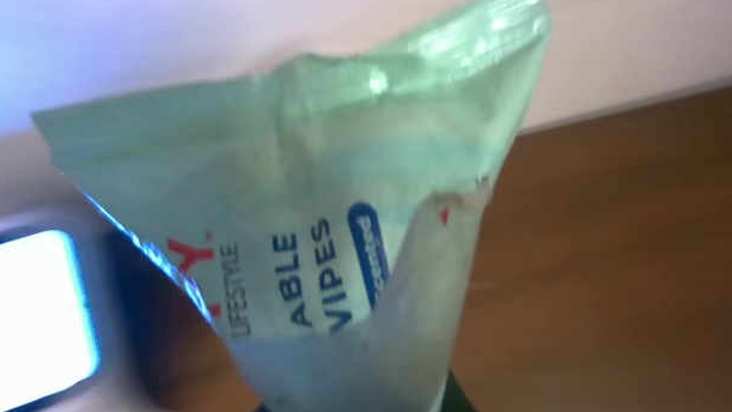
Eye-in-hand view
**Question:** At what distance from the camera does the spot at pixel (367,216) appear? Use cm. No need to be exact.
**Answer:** ~30 centimetres.

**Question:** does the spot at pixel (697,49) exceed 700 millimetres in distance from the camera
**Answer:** No.

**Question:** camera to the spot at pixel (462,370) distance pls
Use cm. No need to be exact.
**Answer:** ~23 centimetres.

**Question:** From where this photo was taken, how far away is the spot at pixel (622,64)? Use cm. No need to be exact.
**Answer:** ~28 centimetres.

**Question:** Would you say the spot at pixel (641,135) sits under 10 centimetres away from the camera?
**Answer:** No.

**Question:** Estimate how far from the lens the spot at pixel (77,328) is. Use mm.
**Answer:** ~193 millimetres.

